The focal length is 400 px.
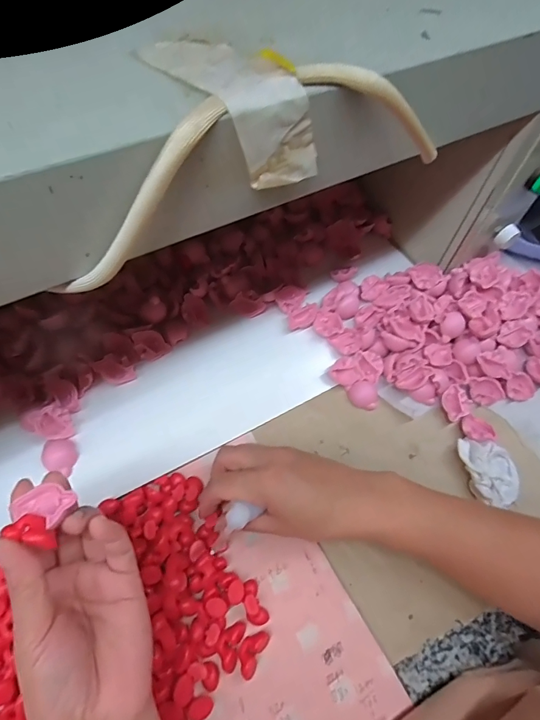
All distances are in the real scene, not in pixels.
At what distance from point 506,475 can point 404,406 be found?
108 millimetres

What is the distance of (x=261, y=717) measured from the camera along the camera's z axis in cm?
28.7

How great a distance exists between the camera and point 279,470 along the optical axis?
302mm

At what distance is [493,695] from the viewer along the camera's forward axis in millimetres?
278

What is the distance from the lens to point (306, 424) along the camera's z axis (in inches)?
15.75

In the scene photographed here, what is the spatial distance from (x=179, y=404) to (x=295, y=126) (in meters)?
0.284

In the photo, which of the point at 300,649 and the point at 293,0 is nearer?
the point at 300,649

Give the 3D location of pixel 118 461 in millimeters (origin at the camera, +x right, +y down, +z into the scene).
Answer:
(-139, 93, 371)

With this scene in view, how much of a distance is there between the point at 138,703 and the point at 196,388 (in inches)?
9.92

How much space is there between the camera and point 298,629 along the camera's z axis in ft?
1.032

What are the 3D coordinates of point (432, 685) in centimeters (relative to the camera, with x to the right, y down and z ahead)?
(12.2, 24.4, 30.1)

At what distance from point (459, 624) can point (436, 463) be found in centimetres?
13.0

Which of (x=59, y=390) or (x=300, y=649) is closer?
(x=300, y=649)

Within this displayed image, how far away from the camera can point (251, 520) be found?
0.307 metres

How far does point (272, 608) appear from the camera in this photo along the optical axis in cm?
32.0

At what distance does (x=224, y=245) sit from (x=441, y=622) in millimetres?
418

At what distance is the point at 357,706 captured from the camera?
29.2 centimetres

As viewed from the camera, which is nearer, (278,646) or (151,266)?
(278,646)

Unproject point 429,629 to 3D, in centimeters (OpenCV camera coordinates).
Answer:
(12.6, 21.4, 31.9)

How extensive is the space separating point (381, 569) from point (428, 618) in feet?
0.159

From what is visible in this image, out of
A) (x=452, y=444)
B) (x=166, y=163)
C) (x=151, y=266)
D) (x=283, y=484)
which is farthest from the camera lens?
(x=151, y=266)

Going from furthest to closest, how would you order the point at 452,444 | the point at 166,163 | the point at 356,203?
the point at 356,203
the point at 452,444
the point at 166,163

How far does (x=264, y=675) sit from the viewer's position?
0.299 meters
